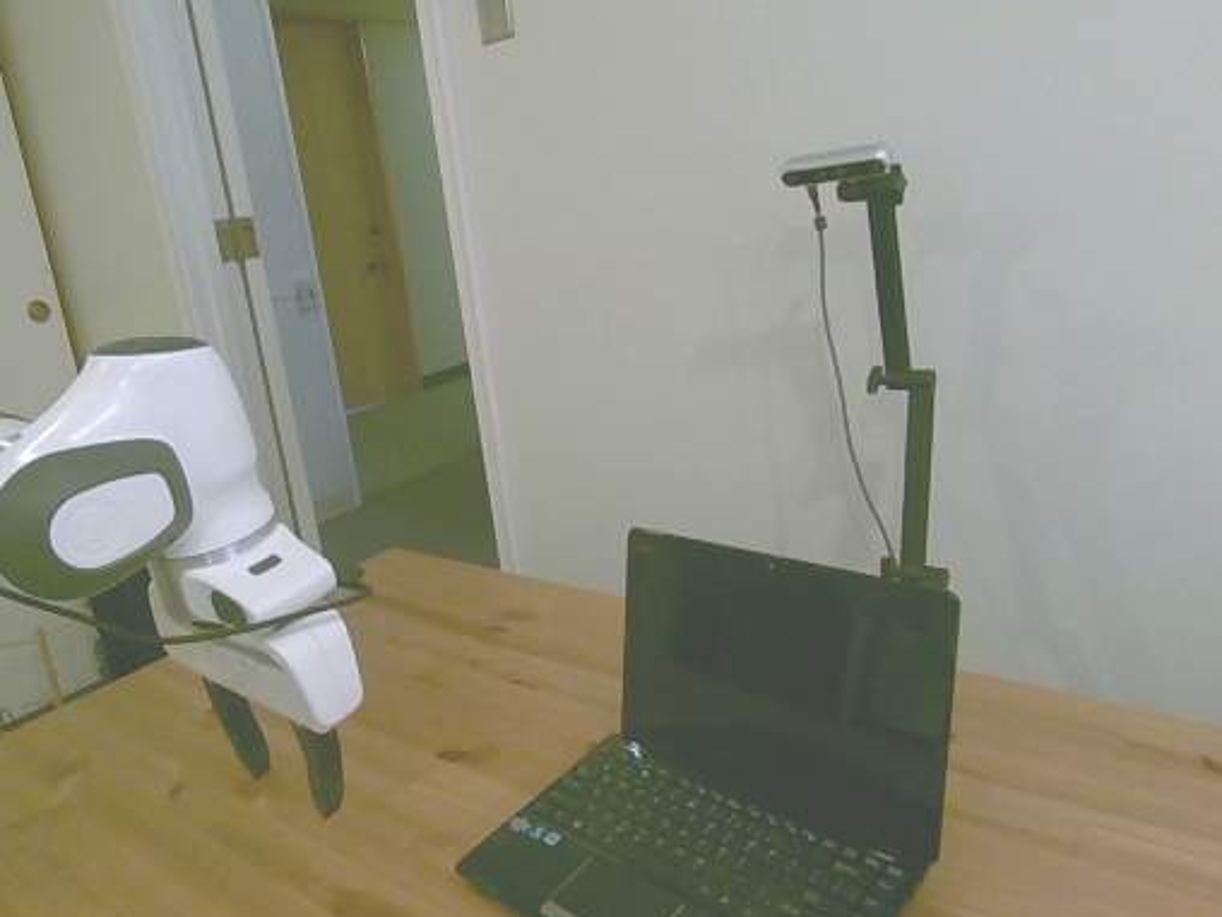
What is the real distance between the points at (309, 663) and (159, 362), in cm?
20.3
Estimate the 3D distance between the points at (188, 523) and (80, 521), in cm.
6.5
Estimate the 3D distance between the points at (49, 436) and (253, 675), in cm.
20.9
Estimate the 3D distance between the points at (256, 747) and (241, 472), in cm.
24.9
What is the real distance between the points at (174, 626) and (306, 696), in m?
0.16
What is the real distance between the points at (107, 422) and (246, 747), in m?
0.30
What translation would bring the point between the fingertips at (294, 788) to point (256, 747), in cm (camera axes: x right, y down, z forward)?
-3.4, -2.4, 1.9
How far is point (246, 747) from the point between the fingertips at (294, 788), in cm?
4.9
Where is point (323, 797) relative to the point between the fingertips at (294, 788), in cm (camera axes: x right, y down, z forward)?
3.1, -0.8, -4.2
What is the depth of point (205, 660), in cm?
68.1
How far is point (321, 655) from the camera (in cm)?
59.6
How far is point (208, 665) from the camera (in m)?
0.68
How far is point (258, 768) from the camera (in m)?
0.73
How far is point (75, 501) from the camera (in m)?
0.51
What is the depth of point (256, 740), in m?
0.73
